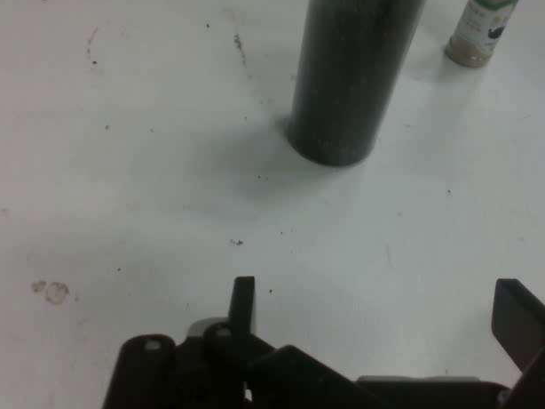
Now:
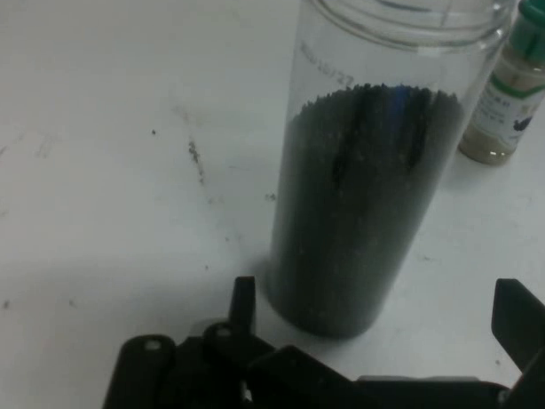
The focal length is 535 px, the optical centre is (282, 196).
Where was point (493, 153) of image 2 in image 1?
[473, 58]
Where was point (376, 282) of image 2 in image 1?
[365, 118]
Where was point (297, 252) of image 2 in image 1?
[311, 92]
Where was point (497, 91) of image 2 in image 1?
[476, 4]
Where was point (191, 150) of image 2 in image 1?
[236, 40]
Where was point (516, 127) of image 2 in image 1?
[490, 35]
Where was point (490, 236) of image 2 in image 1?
[460, 115]
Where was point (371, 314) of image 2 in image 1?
[361, 151]
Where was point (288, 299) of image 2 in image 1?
[303, 135]
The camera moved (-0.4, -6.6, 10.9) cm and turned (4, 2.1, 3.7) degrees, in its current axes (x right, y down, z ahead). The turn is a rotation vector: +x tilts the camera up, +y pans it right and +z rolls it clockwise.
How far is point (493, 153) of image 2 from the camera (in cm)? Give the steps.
Same point in image 1: (473, 58)
Lens distortion: small
Corrected for the turn = (473, 58) rotated by (-4, -2.1, -3.7) degrees = (441, 88)
Parallax in y = 88 − 153 = -65 px
Pixels from centre = 88 − 196 = -108 px
Depth = (focal length × move down − pixels from centre × move ahead) / parallax = (535 × (-6.6) − (-108) × 10.9) / (-65) = (-3531 − (-1177.2)) / (-65) = -2353.8 / (-65) = 36.2 cm
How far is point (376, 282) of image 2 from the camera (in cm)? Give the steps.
Same point in image 1: (365, 118)
Lens distortion: small
Corrected for the turn = (365, 118) rotated by (-4, -2.1, -3.7) degrees = (341, 152)
Parallax in y = 152 − 282 = -130 px
Pixels from centre = 152 − 196 = -44 px
Depth = (focal length × move down − pixels from centre × move ahead) / parallax = (535 × (-6.6) − (-44) × 10.9) / (-130) = (-3531 − (-479.6)) / (-130) = -3051.4 / (-130) = 23.5 cm
